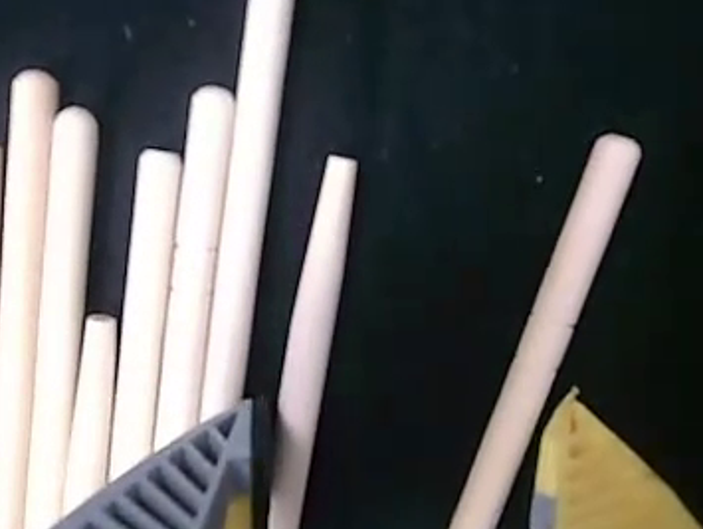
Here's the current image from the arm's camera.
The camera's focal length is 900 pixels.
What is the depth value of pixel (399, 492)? approximately 12.8 centimetres
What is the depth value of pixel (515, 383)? approximately 12.4 centimetres
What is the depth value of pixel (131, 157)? approximately 12.7 centimetres
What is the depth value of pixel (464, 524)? approximately 12.8 centimetres
